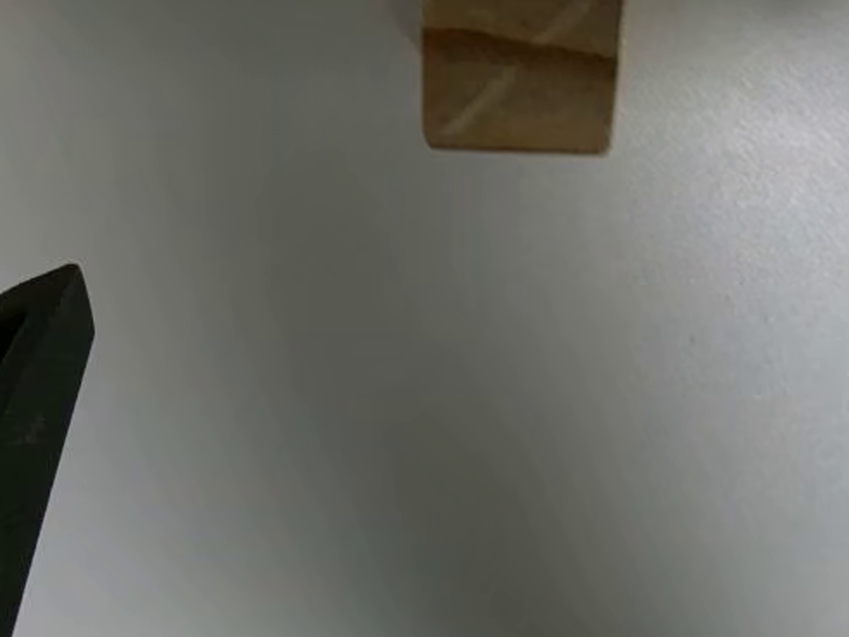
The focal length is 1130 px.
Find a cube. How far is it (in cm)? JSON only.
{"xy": [523, 37], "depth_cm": 13.4}
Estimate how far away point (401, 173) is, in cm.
18.2
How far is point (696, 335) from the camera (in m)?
0.193
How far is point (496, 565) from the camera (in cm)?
22.5
